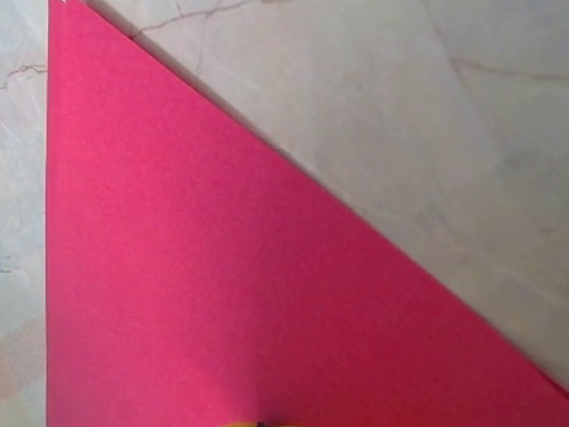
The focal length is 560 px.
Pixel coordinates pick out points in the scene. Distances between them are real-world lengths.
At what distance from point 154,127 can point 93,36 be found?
0.02 metres

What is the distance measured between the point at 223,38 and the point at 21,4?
0.04m

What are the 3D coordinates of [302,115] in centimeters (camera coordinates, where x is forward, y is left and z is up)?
(6.3, -0.2, 1.1)

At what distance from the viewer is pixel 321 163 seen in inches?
2.51

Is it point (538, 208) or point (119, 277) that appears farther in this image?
point (119, 277)

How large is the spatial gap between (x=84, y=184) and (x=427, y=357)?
64 millimetres

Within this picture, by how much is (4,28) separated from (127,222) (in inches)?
1.57

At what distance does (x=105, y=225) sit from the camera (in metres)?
0.10

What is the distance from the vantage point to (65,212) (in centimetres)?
10.3

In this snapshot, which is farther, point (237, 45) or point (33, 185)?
point (33, 185)

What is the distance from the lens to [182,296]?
0.09 meters

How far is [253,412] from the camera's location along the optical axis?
0.09 meters

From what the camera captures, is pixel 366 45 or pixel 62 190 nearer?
pixel 366 45

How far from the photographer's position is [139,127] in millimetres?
80

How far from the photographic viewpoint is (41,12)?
3.37 inches

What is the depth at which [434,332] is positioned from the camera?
6.2 centimetres

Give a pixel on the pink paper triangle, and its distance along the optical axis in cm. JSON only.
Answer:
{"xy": [239, 282], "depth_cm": 7.9}

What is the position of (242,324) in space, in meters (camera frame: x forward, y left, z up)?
(0.082, 0.006, -0.017)
